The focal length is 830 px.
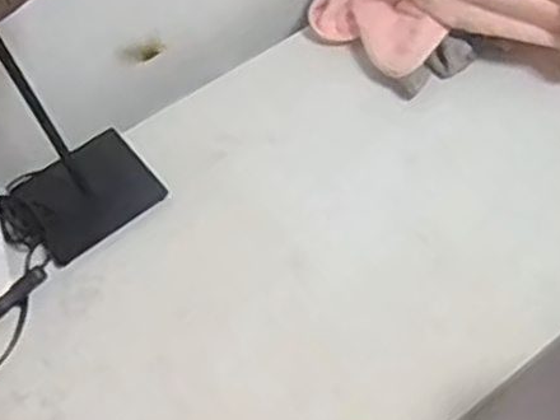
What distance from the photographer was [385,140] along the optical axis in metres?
0.91

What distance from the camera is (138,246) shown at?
90.2cm

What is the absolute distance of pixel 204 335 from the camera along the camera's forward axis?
0.83 meters

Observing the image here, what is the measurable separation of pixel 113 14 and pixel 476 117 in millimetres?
462

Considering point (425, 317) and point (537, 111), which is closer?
point (425, 317)

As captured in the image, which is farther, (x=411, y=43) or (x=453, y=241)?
(x=411, y=43)

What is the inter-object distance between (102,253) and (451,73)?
443mm

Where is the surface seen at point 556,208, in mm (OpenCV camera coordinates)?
(286, -2, 828)

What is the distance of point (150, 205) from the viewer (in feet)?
3.05

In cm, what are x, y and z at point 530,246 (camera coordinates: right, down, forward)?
(25.2, 3.6, 81.2)

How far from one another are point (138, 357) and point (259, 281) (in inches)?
5.19

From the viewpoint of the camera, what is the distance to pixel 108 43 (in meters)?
1.03

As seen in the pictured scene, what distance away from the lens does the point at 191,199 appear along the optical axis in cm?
92.2

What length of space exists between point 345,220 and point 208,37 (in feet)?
1.12

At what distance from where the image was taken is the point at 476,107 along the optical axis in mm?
915

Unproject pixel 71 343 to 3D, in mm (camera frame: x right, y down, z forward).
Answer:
(-194, 123, 846)

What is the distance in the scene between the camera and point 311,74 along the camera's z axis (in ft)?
3.34

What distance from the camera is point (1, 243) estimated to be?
0.91m

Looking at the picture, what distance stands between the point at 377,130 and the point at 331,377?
0.920ft

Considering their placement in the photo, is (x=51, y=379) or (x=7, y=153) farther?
(x=7, y=153)

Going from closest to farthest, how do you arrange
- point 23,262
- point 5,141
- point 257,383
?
point 257,383 → point 23,262 → point 5,141

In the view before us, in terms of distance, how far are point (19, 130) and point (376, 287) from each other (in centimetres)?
46.8

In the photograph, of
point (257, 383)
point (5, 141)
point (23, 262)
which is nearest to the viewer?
point (257, 383)
